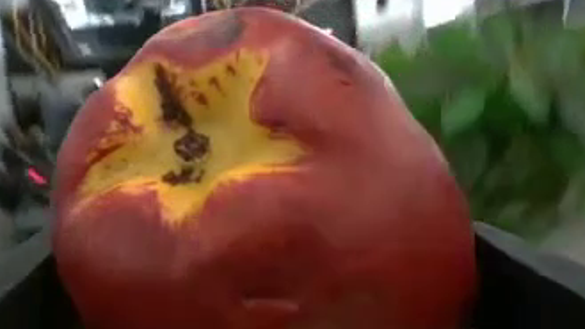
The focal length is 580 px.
What's the distance to pixel 269,223 from the camera position (millimetres)? Number only.
75
ok so pixel 445,82 and pixel 240,180, which one is further away from the camera in this shot
pixel 445,82
Estimate depth: pixel 137,310. (Unit: millimetres) Number only.
77
Estimate depth: pixel 333,274. (Unit: millimetres) Number only.
78
Guess how far pixel 185,214 is from the lens. (Unit: millimetres) Number only.
77
Give me the range from the camera to pixel 256,214. (Unit: millimetres) Number only.
75
